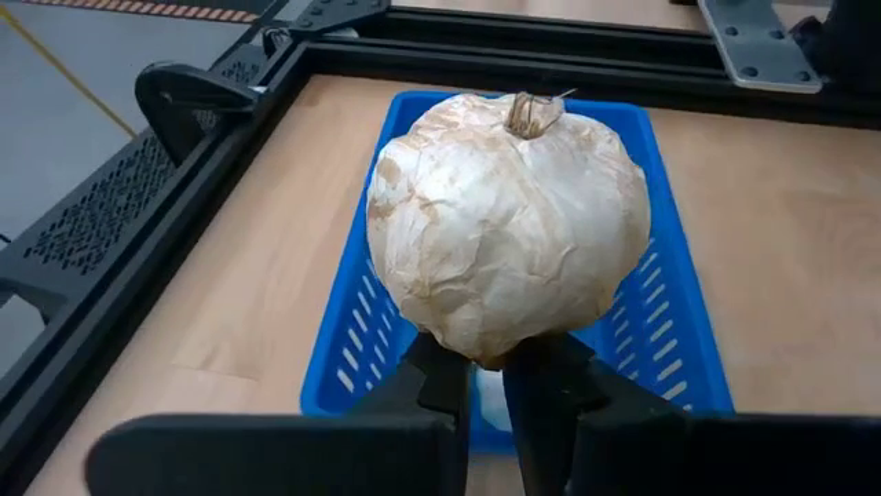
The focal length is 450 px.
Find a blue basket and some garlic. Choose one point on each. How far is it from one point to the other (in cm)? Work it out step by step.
Blue basket: at (650, 338), depth ≈ 15.1 cm
Garlic: at (510, 221), depth ≈ 5.7 cm
Gap across the image ≈ 7.0 cm
Depth gap = 15.1 - 5.7 = 9.4 cm
Straight-line distance = √(gap across the image² + depth gap²) = √(7.0² + 9.4²) = 11.7 cm
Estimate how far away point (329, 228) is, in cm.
22.9
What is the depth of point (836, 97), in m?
0.264
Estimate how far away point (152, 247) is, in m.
0.204
